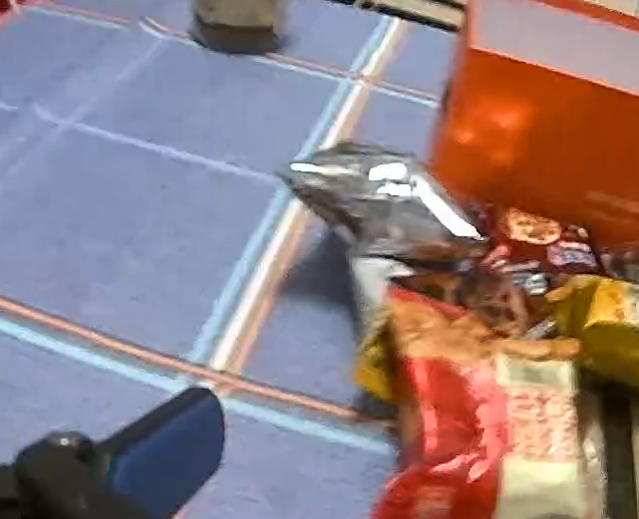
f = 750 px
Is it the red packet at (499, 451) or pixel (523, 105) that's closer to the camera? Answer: The red packet at (499, 451)
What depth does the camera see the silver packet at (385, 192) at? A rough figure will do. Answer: ~32 cm
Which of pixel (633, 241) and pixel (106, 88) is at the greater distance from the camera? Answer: Pixel (106, 88)
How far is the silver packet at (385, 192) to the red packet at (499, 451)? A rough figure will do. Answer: ~13 cm
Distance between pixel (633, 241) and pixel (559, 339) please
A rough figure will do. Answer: ~14 cm
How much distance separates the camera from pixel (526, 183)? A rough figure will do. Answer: ~40 cm
